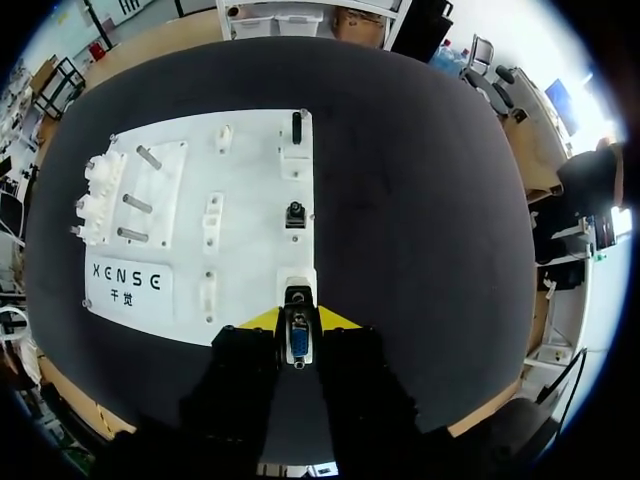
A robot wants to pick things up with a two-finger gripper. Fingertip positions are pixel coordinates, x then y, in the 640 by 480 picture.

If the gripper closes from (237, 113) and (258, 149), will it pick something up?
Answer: No

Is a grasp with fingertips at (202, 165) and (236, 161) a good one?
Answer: No

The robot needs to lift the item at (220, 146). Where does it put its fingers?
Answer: [[208, 140], [240, 138]]

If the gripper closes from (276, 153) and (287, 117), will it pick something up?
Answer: Yes

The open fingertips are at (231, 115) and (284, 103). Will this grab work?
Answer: No

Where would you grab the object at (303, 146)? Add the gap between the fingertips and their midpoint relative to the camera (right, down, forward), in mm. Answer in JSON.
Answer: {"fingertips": [[275, 143], [318, 136]], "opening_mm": 40, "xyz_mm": [-10, -86, 181]}

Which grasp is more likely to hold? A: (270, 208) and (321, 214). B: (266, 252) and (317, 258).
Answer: A

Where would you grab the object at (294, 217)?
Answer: [[273, 219], [316, 220]]

